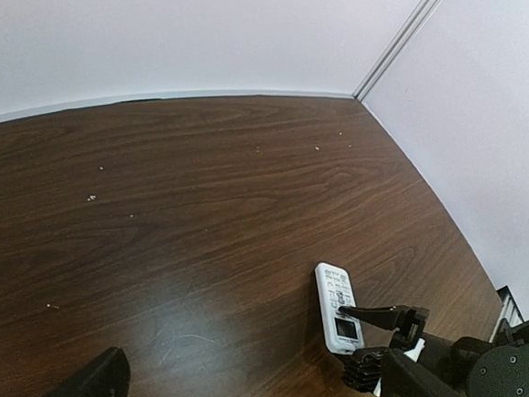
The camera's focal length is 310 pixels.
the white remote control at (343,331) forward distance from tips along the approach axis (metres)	0.182
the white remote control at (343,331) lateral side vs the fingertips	right
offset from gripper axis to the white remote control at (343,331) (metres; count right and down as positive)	0.106, 0.180
